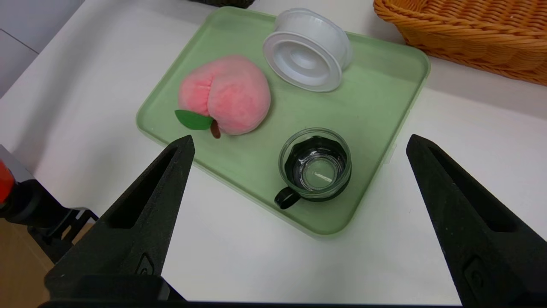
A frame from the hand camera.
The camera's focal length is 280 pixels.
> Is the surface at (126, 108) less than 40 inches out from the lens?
Yes
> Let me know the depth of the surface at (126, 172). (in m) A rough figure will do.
0.43 meters
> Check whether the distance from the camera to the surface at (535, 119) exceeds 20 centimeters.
Yes
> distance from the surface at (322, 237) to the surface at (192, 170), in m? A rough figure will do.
0.20 meters
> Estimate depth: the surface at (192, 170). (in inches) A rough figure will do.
16 inches
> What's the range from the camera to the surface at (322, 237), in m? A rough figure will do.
0.31 meters
